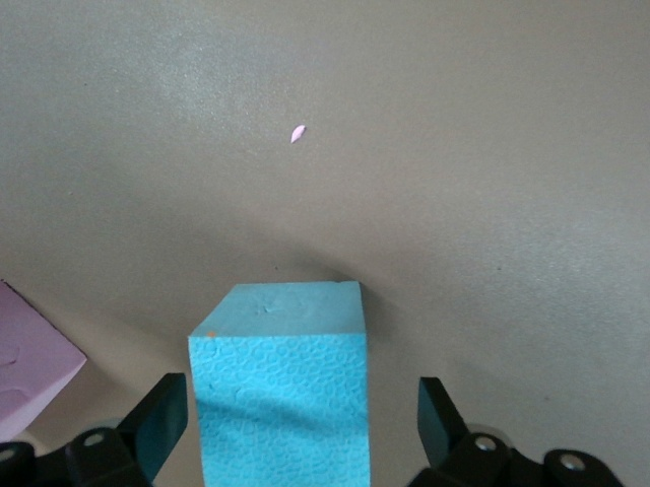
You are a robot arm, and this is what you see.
Shifting my gaze from the blue block located at column 278, row 352 to the pink block located at column 39, row 360 in this shot, do my eyes move right or left?
left
Of the blue block located at column 278, row 352 and the pink block located at column 39, row 360, how many sit further right in the photo than the pink block located at column 39, row 360: one or none?
one
